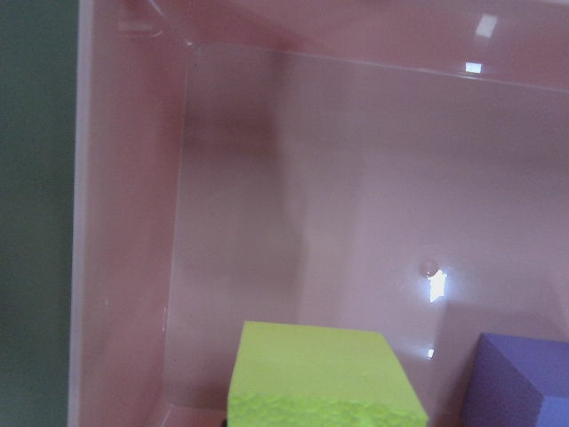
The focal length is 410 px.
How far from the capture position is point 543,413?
0.19 m

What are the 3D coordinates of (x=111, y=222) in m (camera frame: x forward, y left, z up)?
(0.161, 0.067, -0.003)

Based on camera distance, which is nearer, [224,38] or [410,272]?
[224,38]

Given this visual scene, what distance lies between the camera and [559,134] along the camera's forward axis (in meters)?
0.23

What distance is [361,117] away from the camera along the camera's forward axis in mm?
231

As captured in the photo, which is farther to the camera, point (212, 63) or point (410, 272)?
point (410, 272)

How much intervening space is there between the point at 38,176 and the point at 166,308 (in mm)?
107

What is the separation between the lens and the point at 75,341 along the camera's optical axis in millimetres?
147

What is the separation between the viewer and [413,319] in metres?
0.25

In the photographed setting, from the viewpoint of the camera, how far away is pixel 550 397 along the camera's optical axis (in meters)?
0.19

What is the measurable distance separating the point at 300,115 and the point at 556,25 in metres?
0.12

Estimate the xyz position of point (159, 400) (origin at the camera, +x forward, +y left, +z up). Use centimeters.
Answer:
(26.1, 7.9, -11.8)

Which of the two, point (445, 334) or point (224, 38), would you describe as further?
point (445, 334)

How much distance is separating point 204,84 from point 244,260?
103 mm

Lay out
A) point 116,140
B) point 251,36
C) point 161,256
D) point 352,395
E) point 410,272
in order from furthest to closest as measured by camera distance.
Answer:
point 410,272 → point 161,256 → point 251,36 → point 116,140 → point 352,395

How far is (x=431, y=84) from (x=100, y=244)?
0.611 feet

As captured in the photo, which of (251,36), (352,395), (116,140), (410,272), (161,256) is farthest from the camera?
(410,272)

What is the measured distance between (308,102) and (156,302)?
0.458 ft

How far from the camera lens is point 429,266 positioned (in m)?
0.25

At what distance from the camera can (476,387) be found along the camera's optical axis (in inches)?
9.88

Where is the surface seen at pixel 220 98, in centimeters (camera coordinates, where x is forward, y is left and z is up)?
(22.9, 3.6, 6.5)

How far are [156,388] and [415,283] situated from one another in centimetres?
17.0

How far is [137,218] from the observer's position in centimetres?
18.6
